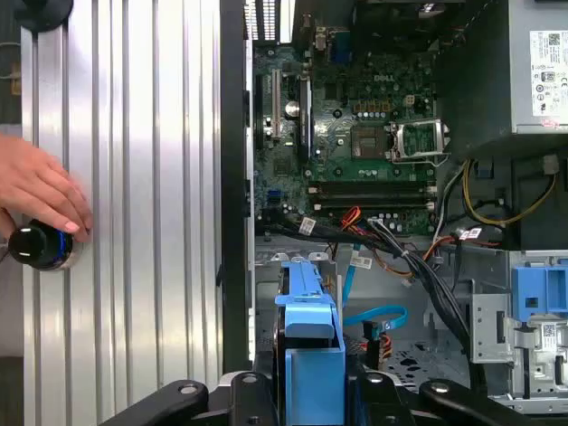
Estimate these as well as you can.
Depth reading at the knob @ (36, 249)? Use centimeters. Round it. Approx. 42 cm.
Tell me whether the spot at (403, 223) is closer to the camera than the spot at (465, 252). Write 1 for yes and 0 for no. 0
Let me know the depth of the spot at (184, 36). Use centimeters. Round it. Approx. 48 cm.
